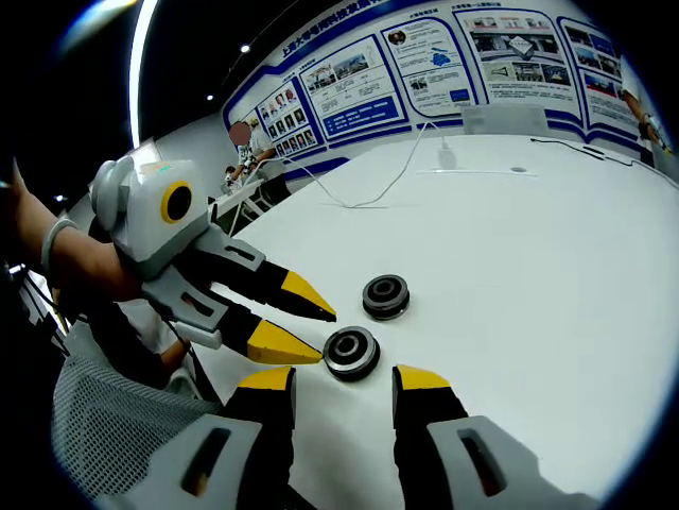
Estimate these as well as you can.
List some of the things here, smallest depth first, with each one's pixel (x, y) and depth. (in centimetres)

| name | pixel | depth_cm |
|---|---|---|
| black metal bearing | [350, 354] | 15.4 |
| black metal bearing | [385, 298] | 19.2 |
| blue white poster board | [352, 88] | 191.7 |

